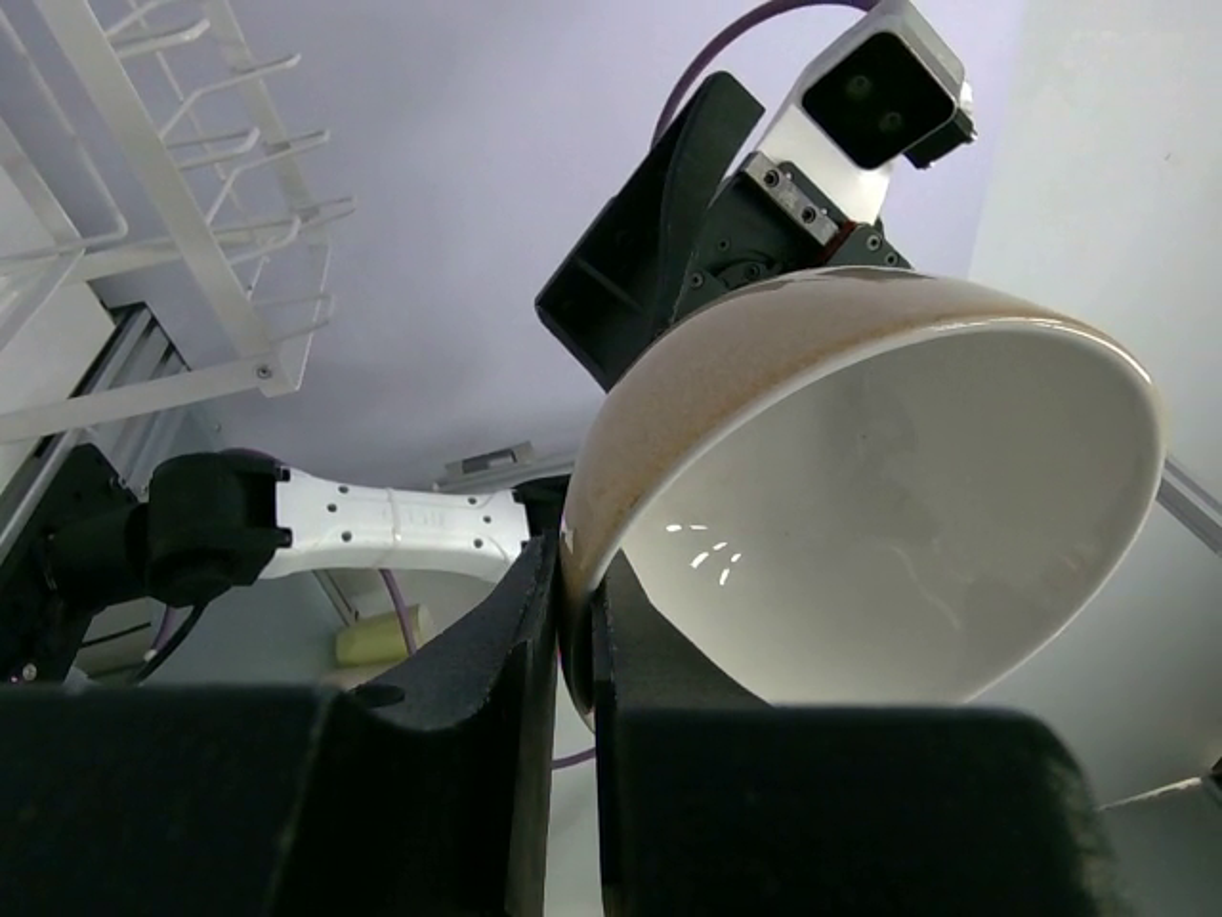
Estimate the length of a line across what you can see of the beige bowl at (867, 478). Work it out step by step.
Real size ≈ 11.0 cm
Edge pixels: (569, 494), (1157, 479)
Apparent size = √((1157 − 569)² + (494 − 479)²) = 588 px
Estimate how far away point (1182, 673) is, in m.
1.84
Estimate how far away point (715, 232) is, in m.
0.28
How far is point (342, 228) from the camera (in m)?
0.67
